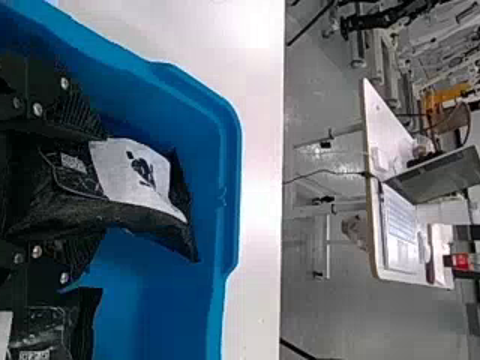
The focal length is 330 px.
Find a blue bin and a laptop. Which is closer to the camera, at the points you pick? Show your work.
Blue bin: pixel (158, 318), depth ≈ 23.4 cm
Laptop: pixel (447, 174), depth ≈ 93.1 cm
Depths: 23.4 < 93.1
Closer to the camera: blue bin
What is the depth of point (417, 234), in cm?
114.9
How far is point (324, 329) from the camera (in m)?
2.064
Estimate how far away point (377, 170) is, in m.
0.921
